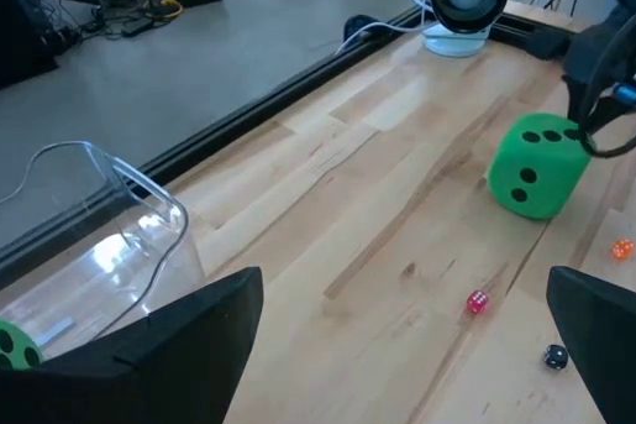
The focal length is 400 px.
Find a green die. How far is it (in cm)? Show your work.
Pixel: (542, 160)
Edges: (511, 210), (565, 117)
Apparent size = √((565 − 511)² + (210 − 117)²) = 108 px
Real size ≈ 10.4 cm
Distance = focal length × real size / apparent size = 400 × 10.4 / 108 = 38.5 cm
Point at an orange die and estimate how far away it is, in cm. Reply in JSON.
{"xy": [624, 245], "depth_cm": 37.9}
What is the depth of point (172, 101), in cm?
211.0
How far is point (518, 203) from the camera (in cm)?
40.6
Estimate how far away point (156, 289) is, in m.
0.350
